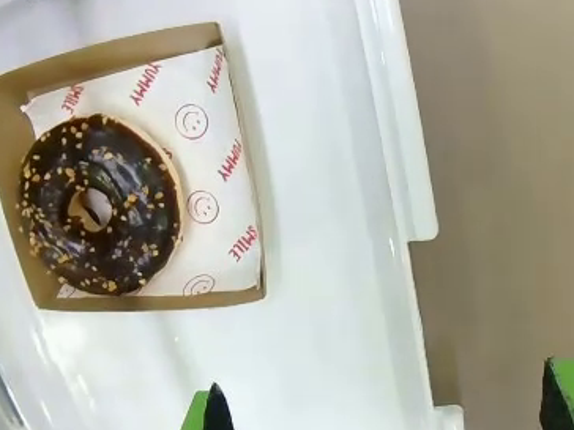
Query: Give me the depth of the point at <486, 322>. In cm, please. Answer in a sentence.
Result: The camera sees the point at <486, 322> at a depth of 29.3 cm.
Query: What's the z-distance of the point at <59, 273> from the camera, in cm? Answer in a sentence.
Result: Relative to the camera, the point at <59, 273> sits at a depth of 29.3 cm.
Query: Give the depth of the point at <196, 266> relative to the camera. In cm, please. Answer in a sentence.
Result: The depth of the point at <196, 266> is 30.3 cm.
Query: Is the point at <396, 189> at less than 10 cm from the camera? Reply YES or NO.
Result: NO
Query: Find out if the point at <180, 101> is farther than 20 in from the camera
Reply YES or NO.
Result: NO
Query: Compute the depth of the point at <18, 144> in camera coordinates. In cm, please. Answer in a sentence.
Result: The depth of the point at <18, 144> is 29.4 cm.
